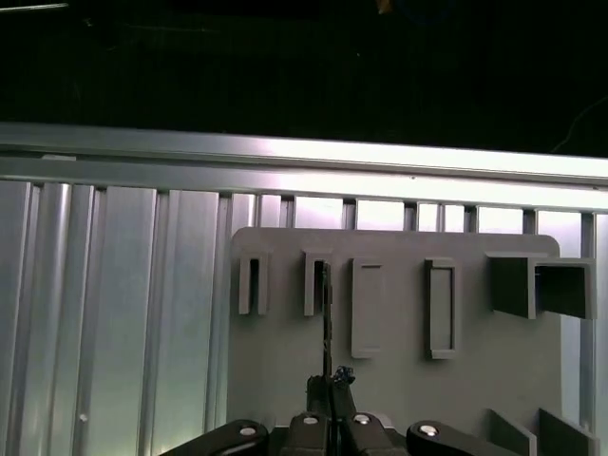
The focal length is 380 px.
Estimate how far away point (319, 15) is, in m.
1.02
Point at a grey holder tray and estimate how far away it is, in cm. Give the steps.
Pixel: (446, 318)
Edge pixels: (230, 337), (560, 345)
Apparent size = √((560 − 230)² + (345 − 337)²) = 330 px
Actual size ≈ 20.6 cm
Distance = focal length × actual size / apparent size = 380 × 20.6 / 330 = 23.7 cm
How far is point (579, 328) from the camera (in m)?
0.24
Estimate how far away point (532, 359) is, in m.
0.23
